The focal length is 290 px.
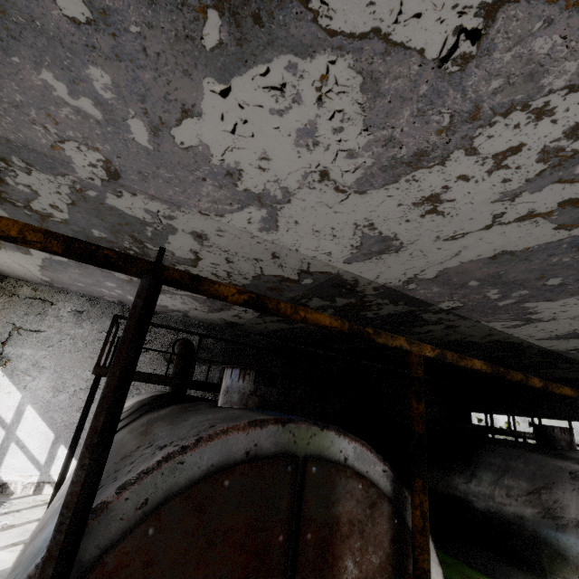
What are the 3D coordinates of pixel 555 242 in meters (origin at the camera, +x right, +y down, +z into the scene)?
(4.44, -0.78, 4.84)

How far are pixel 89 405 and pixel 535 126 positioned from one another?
24.5 feet

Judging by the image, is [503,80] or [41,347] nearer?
[503,80]

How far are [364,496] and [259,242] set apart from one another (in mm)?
4738

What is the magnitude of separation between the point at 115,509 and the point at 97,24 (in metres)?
4.02

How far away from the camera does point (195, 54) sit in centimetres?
287

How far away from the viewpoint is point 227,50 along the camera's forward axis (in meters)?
2.79

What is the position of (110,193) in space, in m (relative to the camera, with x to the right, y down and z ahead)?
(-3.19, -1.72, 5.17)

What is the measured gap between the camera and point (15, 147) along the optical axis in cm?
440

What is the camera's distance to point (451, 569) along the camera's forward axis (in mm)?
3033

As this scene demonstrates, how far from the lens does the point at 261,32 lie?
103 inches

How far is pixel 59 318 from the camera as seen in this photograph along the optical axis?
441 inches

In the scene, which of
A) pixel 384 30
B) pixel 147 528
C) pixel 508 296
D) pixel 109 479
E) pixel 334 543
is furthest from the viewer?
pixel 508 296

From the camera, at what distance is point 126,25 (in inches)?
107

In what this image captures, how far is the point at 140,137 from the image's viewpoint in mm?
3910

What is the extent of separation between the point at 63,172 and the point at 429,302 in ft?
27.9

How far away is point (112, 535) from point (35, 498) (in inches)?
460

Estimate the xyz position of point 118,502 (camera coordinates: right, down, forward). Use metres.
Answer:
(-1.03, 1.29, 1.75)

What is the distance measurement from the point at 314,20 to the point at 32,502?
1380cm

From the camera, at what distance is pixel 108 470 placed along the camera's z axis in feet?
7.49

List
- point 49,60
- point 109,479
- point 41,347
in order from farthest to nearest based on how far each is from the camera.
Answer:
point 41,347
point 49,60
point 109,479

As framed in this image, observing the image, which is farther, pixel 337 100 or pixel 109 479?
pixel 337 100

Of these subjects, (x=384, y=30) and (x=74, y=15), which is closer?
(x=384, y=30)
